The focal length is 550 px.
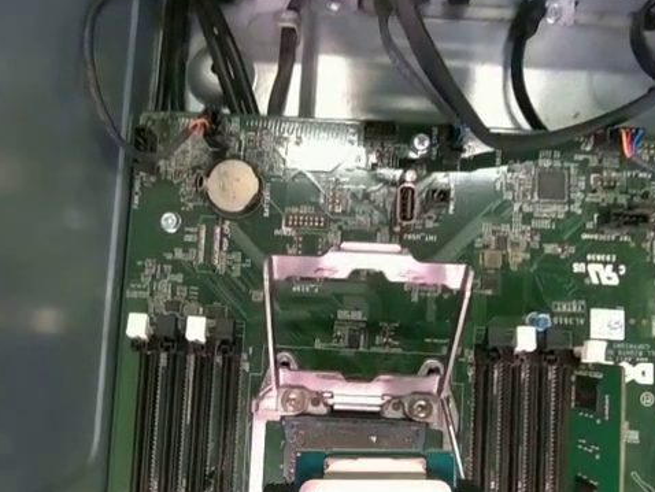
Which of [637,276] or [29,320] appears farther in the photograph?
[637,276]

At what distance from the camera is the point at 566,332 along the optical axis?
0.635 feet

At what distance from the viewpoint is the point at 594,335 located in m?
0.20

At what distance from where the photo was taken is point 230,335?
0.615 ft

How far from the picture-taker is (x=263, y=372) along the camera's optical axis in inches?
7.88

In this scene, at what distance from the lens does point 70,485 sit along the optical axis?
175 millimetres

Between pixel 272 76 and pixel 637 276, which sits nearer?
pixel 637 276

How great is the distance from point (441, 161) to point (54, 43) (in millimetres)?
135

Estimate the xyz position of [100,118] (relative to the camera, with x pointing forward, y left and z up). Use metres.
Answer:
(0.186, 0.076, 0.042)

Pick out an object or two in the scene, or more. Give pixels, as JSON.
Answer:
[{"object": "cpu cover", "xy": [370, 269]}]

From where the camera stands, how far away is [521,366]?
194mm

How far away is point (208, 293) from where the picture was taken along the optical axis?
20.6 cm

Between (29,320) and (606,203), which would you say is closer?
(29,320)

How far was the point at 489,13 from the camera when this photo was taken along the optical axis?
0.24m

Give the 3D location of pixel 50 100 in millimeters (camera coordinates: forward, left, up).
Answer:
(158, 78, 41)

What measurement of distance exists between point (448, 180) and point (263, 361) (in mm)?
99

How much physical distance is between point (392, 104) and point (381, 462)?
0.14 m

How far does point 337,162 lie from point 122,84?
85 millimetres
